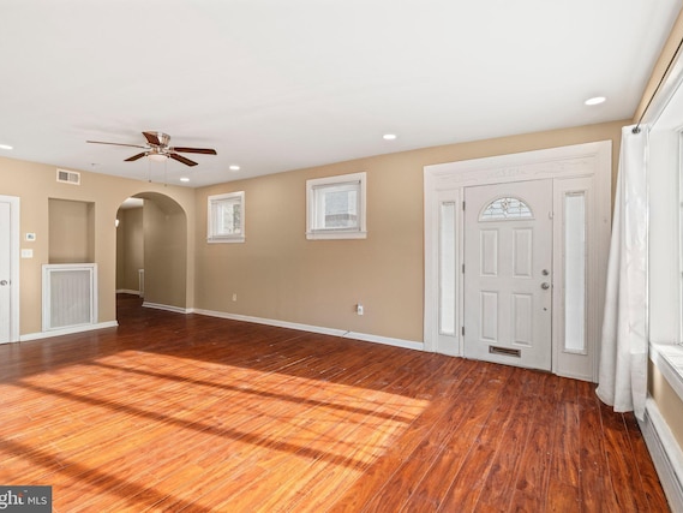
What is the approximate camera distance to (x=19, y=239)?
17.2 ft

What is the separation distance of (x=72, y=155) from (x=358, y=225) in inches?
164

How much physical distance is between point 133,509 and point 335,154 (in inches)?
167

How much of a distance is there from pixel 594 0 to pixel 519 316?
9.85 ft

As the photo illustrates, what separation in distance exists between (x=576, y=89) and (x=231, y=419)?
388 cm

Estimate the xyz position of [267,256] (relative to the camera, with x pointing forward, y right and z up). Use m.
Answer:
(6.29, -1.34, 0.00)

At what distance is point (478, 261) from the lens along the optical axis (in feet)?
13.5

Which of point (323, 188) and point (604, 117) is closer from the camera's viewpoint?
point (604, 117)

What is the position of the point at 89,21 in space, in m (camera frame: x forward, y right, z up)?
(2.10, -1.49, 1.40)

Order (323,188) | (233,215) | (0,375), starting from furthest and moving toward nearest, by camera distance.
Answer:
(233,215) → (323,188) → (0,375)

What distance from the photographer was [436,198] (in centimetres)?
443

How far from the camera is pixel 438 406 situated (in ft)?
9.54

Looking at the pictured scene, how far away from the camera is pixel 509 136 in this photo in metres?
3.95

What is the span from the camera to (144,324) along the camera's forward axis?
6.34 metres

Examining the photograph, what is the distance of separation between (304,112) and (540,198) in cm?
271

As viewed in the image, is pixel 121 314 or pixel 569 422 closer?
pixel 569 422

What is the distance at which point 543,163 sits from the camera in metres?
3.74

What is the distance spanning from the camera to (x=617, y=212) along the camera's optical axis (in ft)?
9.25

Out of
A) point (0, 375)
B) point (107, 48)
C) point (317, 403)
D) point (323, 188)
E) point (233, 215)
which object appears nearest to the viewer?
point (107, 48)

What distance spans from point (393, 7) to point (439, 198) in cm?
276

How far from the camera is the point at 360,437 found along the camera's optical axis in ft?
8.00

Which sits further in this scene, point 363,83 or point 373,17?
point 363,83

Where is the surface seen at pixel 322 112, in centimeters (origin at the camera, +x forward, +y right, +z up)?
(342, -18, 142)
